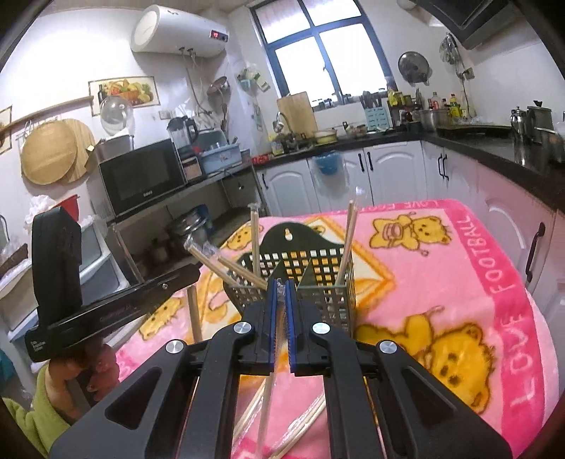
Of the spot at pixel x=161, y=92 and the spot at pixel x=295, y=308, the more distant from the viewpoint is the spot at pixel x=161, y=92.
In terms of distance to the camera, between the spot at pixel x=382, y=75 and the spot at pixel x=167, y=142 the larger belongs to the spot at pixel x=382, y=75.
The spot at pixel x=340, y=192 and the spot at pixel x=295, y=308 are 1.50 m apart.
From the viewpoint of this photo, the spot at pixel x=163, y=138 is 1.32 m away.
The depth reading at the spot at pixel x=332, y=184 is 1.49 m.
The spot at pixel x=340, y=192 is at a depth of 1.50 m.
